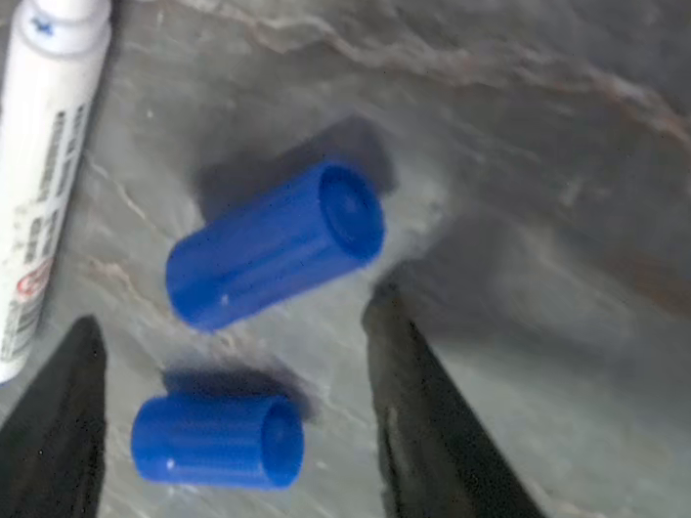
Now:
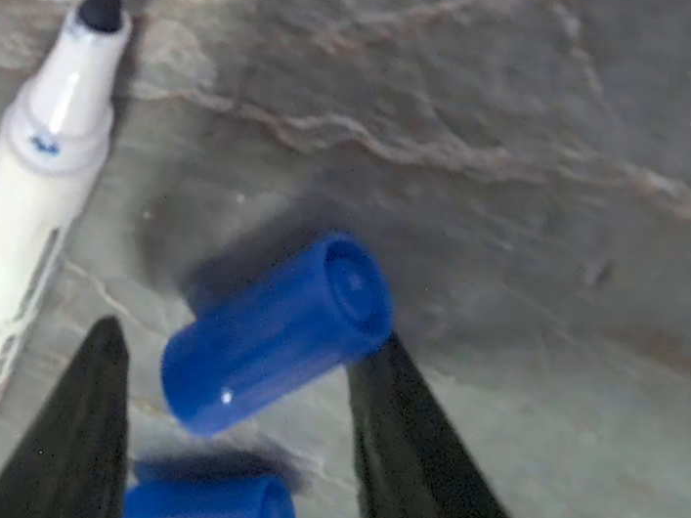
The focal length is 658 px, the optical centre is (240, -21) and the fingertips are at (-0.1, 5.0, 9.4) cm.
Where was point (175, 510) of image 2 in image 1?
[187, 416]
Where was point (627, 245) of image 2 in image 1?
[602, 161]
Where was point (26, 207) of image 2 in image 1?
[36, 88]
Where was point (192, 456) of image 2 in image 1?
[206, 371]
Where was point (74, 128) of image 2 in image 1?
[71, 13]
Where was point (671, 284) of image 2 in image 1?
[654, 208]
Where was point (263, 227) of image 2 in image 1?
[252, 132]
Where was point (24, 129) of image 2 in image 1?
[28, 12]
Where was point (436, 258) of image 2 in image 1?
[413, 170]
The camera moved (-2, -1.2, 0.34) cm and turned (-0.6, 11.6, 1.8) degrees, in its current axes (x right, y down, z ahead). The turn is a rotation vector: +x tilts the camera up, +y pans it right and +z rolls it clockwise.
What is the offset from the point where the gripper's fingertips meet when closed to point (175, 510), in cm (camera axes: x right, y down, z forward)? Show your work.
In image 1: (187, 416)
Lens distortion: small
Corrected for the turn = (187, 416) rotated by (0.6, -11.6, -1.8) degrees = (64, 425)
Parallax in x = 64 - 175 = -111 px
Pixels from centre = 64 - 240 = -176 px
Depth = (focal length * move right - pixels from centre * move ahead) / parallax = (658 * (-2) - (-176) * 0.34) / (-111) = (-1316 - (-59.84)) / (-111) = -1256.16 / (-111) = 11.3 cm
Right of the camera: about -1.1 cm
Down from the camera: about 8.5 cm
Offset = (right, down, depth) - fingertips = (-1.1, 8.5, 11.3) - (-0.1, 5.0, 9.4) = (-1.0, 3.5, 1.9) cm
Between the fingers? no
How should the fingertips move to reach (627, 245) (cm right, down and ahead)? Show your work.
In image 1: (602, 161)
Lens distortion: small
Corrected for the turn = (602, 161) rotated by (0.6, -11.6, -1.8) degrees = (448, 130)
Parallax in x = 448 - 627 = -179 px
Pixels from centre = 448 - 240 = 208 px
Depth = (focal length * move right - pixels from centre * move ahead) / parallax = (658 * (-2) - 208 * 0.34) / (-179) = (-1316 - 70.72) / (-179) = -1386.72 / (-179) = 7.7 cm
Right of the camera: about 4.6 cm
Down from the camera: about 2.9 cm
Offset = (right, down, depth) - fingertips = (4.6, 2.9, 7.7) - (-0.1, 5.0, 9.4) = (4.7, -2.1, -1.7) cm
Between the fingers? no
